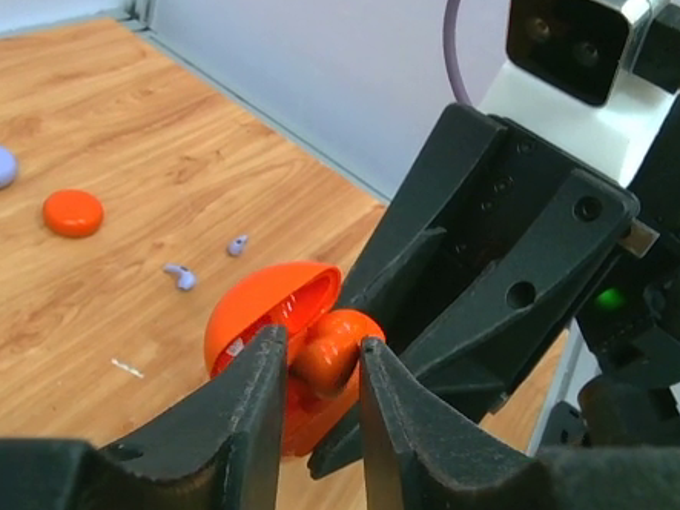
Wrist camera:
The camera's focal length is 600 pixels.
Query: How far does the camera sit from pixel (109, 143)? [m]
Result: It's roughly 0.612 m from the lens.
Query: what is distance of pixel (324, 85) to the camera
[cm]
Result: It's 79.7 cm away.
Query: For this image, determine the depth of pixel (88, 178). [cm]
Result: Approximately 56.5 cm.
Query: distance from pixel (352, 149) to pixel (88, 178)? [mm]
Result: I get 370 mm.
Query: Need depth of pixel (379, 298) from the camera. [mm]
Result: 195 mm.
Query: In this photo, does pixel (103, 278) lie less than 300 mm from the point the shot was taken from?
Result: No.
